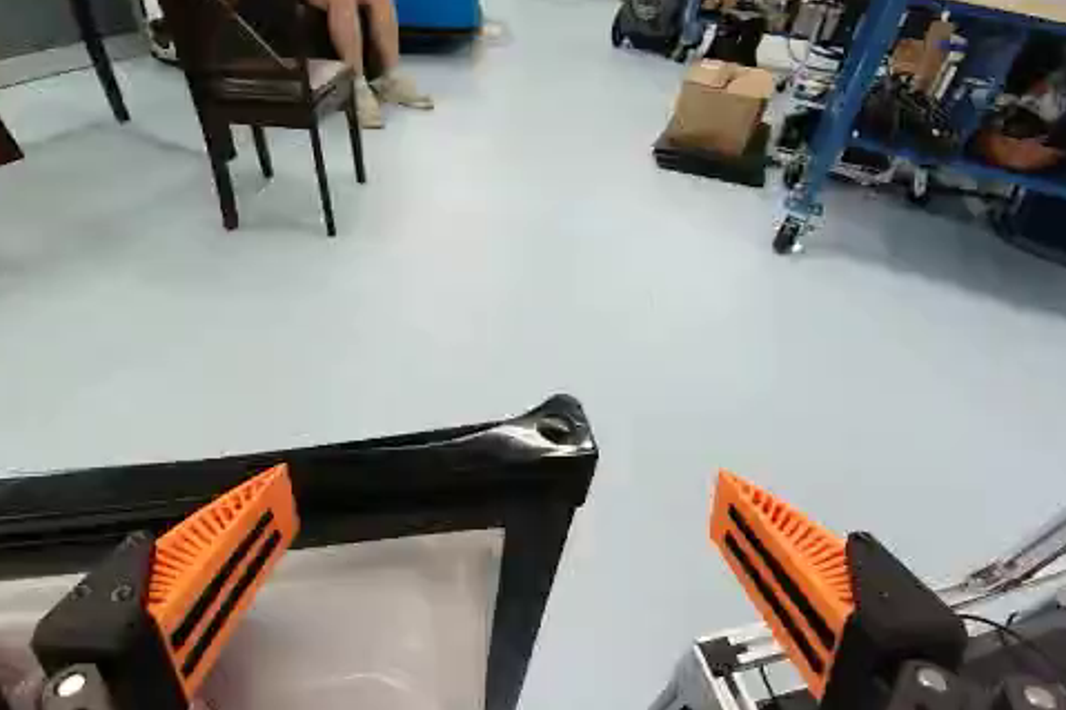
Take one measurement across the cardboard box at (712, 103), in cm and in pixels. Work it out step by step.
Real size ≈ 36.5 cm
Endpoints: (679, 92), (757, 120)
Size in the image = √((757 - 679)² + (120 - 92)²) = 83 px
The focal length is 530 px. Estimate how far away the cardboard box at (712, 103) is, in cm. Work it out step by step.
Depth = focal length · real size / size in the image = 530 · 36.5 / 83 = 233.1 cm
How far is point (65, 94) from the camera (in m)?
2.667
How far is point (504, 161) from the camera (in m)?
2.394
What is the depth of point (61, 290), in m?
1.482
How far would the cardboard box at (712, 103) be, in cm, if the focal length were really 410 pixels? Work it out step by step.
Depth = focal length · real size / size in the image = 410 · 36.5 / 83 = 180.3 cm
